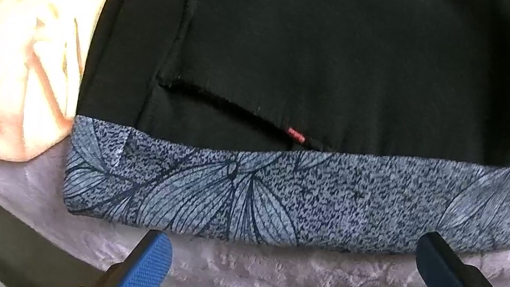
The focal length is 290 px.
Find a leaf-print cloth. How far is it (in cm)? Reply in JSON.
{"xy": [319, 200], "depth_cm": 14.8}
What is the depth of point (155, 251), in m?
0.09
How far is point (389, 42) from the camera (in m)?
0.15
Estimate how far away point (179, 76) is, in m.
0.15
